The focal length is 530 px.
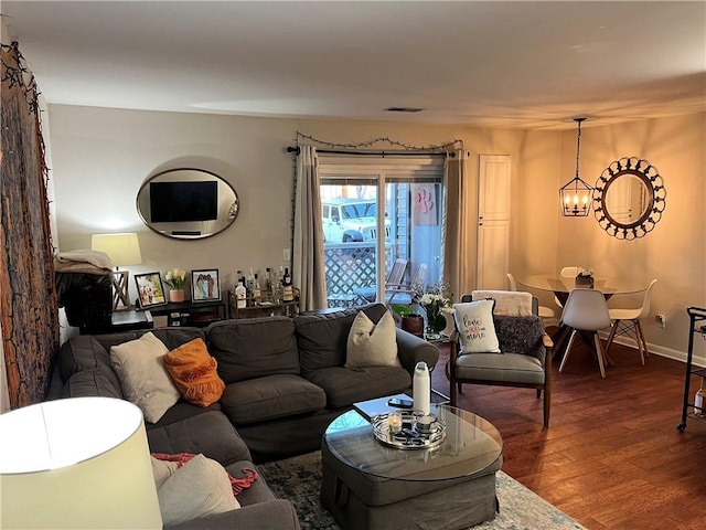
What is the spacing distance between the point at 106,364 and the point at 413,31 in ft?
8.30

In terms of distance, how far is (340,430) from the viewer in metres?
2.97

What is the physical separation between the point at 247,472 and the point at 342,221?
3.82m

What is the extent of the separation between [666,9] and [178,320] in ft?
13.5

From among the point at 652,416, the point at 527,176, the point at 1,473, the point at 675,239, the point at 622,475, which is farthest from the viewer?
the point at 527,176

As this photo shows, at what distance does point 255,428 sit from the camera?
3283mm

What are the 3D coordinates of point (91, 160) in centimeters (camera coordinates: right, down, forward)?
(-228, -91, 458)

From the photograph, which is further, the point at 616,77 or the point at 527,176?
the point at 527,176

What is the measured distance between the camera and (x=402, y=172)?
20.0ft

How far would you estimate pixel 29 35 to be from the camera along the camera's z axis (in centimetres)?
256

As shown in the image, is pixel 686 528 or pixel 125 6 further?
pixel 686 528

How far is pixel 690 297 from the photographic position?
17.8ft

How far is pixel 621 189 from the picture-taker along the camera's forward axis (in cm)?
603

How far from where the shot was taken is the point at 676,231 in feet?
18.1

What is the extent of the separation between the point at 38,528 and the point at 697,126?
20.2 ft

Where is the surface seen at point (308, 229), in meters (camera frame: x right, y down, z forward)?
(-0.46, -0.37, 5.39)

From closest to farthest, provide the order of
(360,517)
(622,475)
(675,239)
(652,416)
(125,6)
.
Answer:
(125,6) → (360,517) → (622,475) → (652,416) → (675,239)

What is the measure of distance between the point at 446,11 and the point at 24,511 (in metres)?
2.24

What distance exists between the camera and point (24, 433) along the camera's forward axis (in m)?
1.25

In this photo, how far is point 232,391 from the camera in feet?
11.1

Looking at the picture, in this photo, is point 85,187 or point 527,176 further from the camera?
point 527,176

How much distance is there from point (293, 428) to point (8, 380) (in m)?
1.79

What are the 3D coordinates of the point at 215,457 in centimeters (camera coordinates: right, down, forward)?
(-66, 92, 252)
